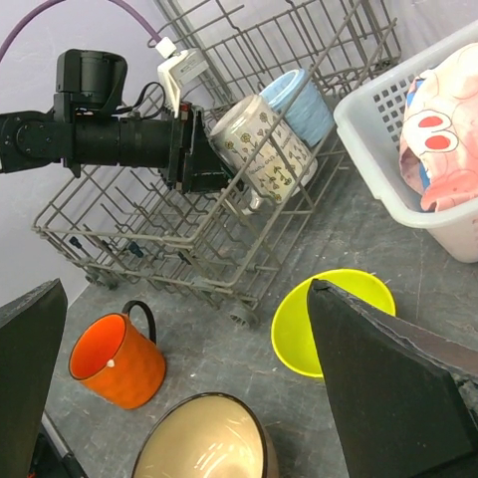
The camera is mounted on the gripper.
If I nudge the orange mug horizontally to increase its separation from the gripper, does it move right or left? Answer: left
Trimming one side off the image so that the orange mug stays in, which side goes, the left or right? Answer: right
